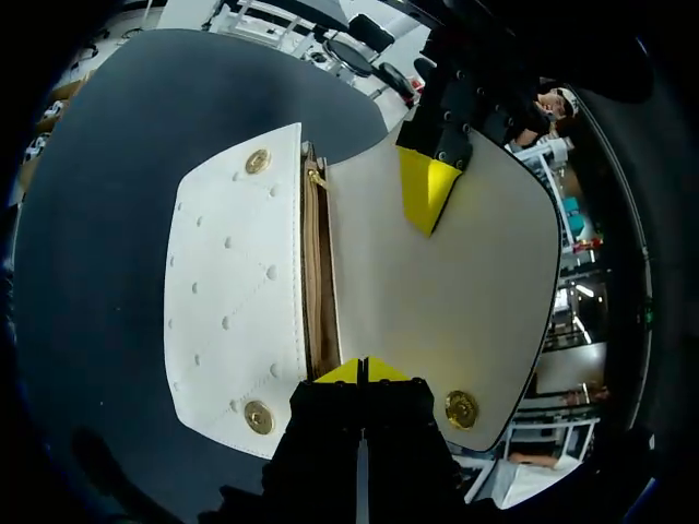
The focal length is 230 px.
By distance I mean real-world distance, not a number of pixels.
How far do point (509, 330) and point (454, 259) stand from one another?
1.66 inches

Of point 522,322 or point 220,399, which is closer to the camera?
point 522,322

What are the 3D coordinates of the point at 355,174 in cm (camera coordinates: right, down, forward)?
(-0.5, -7.0, 15.7)

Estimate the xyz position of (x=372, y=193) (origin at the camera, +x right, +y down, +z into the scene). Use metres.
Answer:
(0.007, -0.050, 0.145)

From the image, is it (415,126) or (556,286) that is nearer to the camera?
(556,286)

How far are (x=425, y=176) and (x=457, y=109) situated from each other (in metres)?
0.04

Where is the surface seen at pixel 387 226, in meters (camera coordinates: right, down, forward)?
(0.015, -0.026, 0.136)

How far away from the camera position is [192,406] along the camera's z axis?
10.5cm

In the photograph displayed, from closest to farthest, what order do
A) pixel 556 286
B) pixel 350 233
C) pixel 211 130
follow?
pixel 556 286 < pixel 350 233 < pixel 211 130

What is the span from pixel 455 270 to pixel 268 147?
0.13 meters

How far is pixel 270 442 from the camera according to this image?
9.2 centimetres

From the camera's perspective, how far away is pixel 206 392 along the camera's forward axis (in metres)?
0.10

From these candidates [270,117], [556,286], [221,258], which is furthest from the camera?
[270,117]

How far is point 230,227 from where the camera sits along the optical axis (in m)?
0.12

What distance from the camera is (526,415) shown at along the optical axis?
1.62 meters

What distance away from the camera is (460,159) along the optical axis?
0.293ft

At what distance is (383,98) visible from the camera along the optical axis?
2.28 m

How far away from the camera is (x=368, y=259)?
144 millimetres

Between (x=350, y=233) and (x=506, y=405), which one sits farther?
(x=350, y=233)

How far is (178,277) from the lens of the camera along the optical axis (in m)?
0.12

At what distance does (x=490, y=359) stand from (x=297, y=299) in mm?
92

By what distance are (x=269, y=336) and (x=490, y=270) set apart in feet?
0.35

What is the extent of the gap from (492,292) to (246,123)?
349 millimetres
